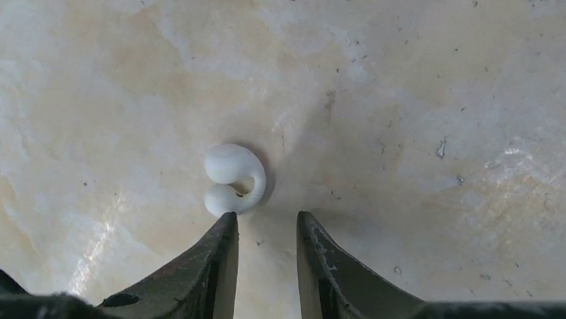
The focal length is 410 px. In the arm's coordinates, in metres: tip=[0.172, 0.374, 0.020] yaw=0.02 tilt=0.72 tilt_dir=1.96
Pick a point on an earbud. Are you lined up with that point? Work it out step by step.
Earbud: at (232, 164)
Going straight down, the gripper lands at: (273, 215)
Error right in the image ~ -0.013 m
Error up in the image ~ 0.020 m
Image right, in the arm's axes = (cos(yaw), sin(yaw)) = (cos(0.02), sin(0.02)) = (1.000, 0.020)
Image up, in the arm's axes = (-sin(yaw), cos(yaw)) = (-0.020, 1.000)
Move = error right * image right + error up * image up = -0.013 * (1.000, 0.020) + 0.020 * (-0.020, 1.000) = (-0.013, 0.020) m
Goal = tip + move = (0.172, 0.374) + (-0.013, 0.020) = (0.159, 0.394) m
Distance to move = sqrt((-0.013)**2 + 0.020**2) = 0.024 m
Lined up (within 0.02 m)? 0.024 >= 0.02, so no
